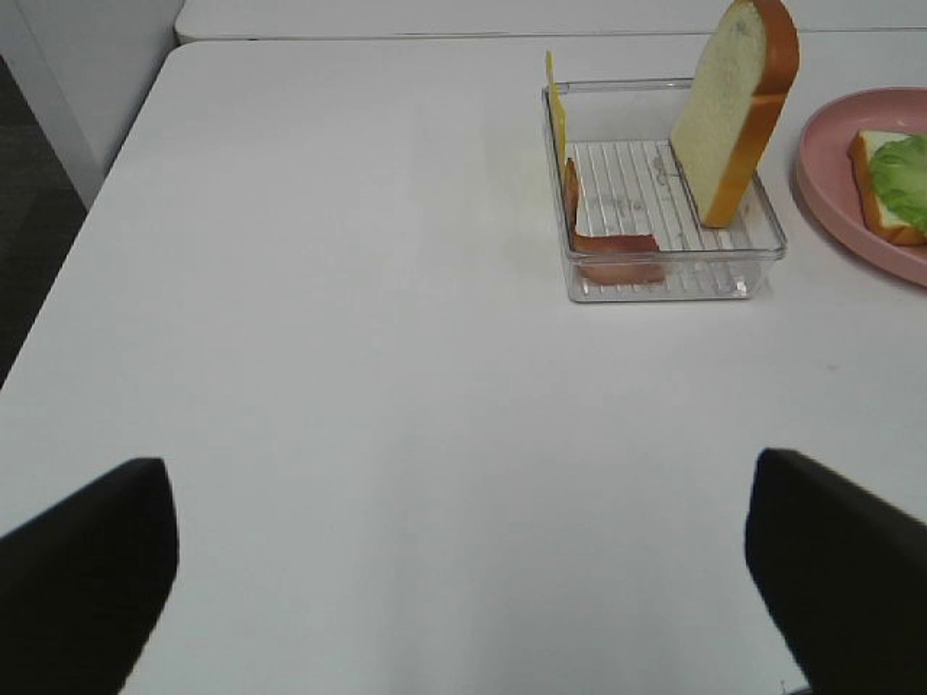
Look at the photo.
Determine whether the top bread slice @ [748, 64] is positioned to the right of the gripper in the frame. Yes.
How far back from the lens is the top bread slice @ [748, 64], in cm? 44.9
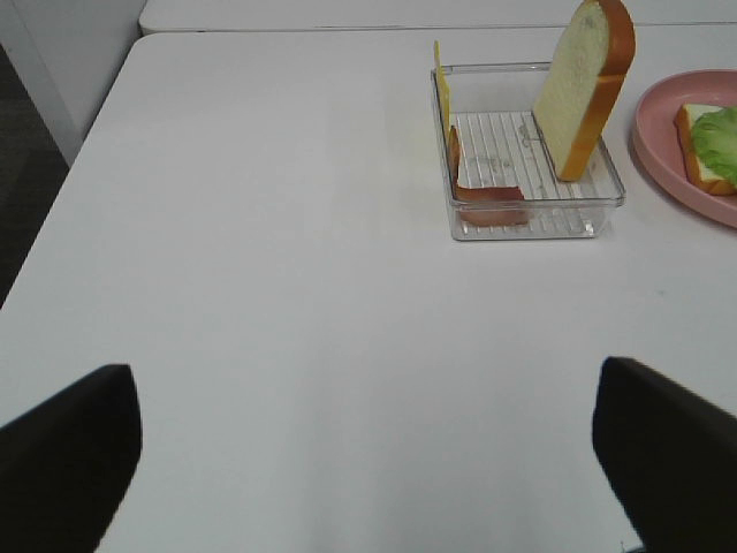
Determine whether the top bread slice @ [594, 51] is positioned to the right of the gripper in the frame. Yes.
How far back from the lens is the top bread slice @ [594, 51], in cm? 44.9
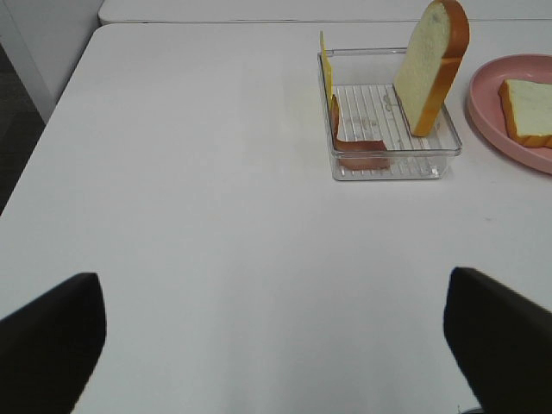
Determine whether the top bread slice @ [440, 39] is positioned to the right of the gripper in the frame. Yes.
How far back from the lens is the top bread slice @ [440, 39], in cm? 44.9
